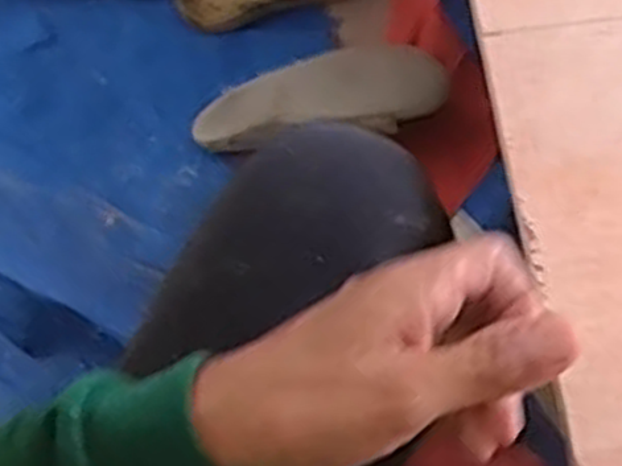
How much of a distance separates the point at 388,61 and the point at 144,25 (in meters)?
0.31

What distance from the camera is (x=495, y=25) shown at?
0.52 metres

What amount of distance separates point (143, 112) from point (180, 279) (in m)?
0.59

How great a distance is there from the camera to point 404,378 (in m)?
0.35

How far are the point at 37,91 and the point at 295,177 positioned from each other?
27.36 inches

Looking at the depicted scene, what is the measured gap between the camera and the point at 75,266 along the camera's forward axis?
983 mm

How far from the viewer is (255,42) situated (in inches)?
43.14

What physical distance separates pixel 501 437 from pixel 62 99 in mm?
808

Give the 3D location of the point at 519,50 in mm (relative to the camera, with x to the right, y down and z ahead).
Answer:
(108, -95, 512)

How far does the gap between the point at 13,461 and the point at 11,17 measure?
87.5 centimetres

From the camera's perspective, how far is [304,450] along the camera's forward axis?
0.36 metres

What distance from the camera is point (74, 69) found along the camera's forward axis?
43.47 inches

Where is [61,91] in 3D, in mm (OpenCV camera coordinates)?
(-275, -156, 1098)

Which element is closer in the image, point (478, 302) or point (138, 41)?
point (478, 302)

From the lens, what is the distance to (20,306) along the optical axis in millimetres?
962

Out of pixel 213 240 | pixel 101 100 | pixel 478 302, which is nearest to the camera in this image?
pixel 478 302

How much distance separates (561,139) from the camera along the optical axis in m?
0.49

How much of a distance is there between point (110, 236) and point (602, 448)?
0.68 m

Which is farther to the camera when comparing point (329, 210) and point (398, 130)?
point (398, 130)

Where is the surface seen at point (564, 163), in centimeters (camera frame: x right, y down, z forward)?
(12.5, -3.4, 48.4)

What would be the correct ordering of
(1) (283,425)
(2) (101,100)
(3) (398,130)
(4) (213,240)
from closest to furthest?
1. (1) (283,425)
2. (4) (213,240)
3. (3) (398,130)
4. (2) (101,100)

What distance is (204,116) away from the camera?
40.84 inches

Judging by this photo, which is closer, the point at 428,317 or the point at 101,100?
the point at 428,317
